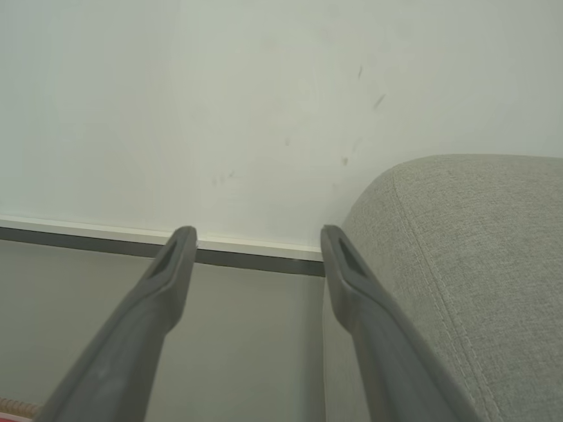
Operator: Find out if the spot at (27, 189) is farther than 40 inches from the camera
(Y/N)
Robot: N
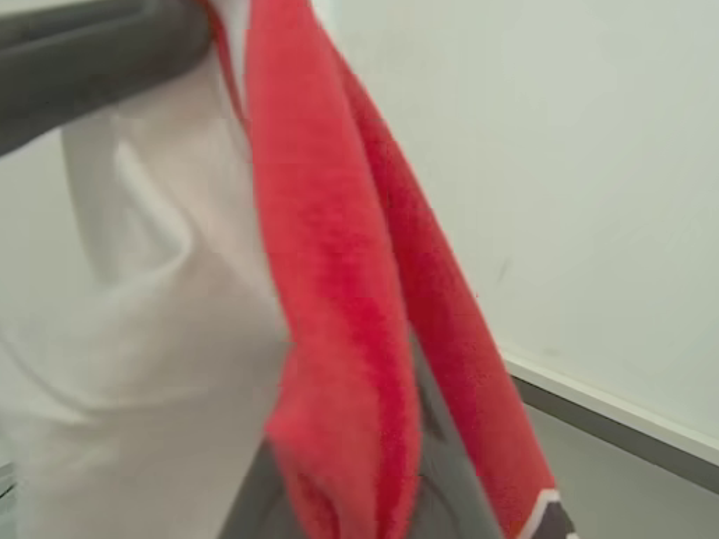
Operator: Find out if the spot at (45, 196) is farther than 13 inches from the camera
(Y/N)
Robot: Y
